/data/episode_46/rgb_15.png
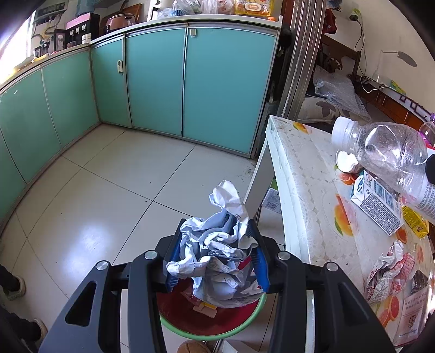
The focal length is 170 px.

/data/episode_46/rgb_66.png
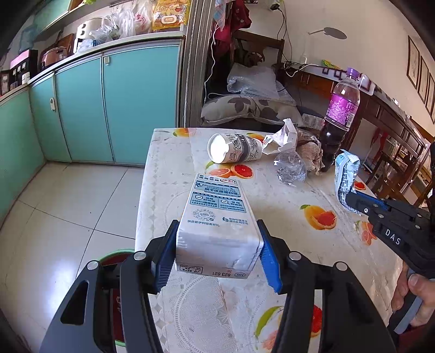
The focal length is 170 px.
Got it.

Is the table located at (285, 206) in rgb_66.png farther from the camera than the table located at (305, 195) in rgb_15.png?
Yes
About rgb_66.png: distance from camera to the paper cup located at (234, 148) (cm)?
26.9 centimetres
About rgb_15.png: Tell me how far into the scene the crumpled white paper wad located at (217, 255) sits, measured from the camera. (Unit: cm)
7.4 centimetres
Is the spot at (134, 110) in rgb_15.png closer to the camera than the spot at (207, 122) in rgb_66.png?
No
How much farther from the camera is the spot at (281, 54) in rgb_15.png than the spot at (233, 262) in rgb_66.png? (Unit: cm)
61.7 centimetres
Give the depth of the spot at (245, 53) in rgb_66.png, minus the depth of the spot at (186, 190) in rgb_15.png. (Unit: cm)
12.1 centimetres
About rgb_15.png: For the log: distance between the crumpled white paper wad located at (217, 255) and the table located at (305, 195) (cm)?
16.1 centimetres
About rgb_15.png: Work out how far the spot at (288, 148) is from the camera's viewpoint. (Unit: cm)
26.3 centimetres
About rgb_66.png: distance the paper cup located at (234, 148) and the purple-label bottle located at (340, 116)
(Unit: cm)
23.1 centimetres
